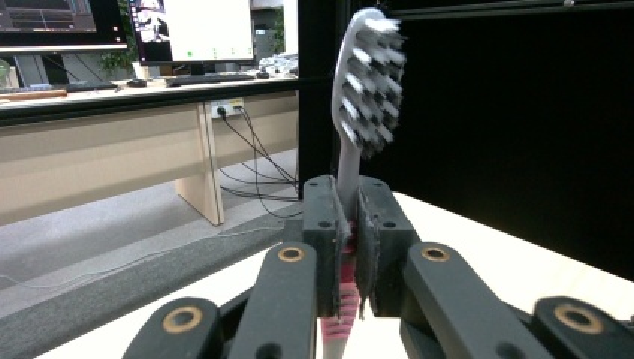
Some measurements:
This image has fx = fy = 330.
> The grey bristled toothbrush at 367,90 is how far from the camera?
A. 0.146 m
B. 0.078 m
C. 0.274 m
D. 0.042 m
B
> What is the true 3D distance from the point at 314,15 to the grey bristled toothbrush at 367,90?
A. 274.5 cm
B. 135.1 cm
B
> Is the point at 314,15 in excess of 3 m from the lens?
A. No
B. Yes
A
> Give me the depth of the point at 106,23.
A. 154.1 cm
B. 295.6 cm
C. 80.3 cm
A
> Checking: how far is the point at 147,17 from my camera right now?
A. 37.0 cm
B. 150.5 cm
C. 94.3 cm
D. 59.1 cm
B
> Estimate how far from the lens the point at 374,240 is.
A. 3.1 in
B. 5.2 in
A
